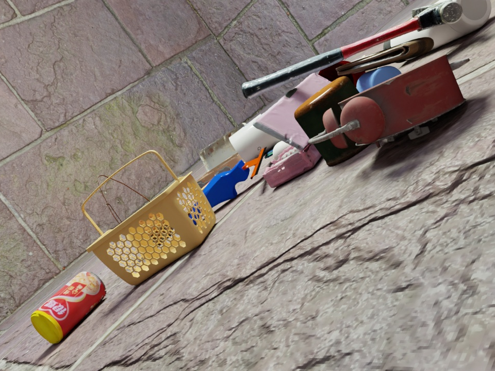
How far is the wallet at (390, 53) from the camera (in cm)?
72.9
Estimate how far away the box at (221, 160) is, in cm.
133.3
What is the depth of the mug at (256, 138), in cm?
117.4
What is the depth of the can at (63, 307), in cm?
84.2
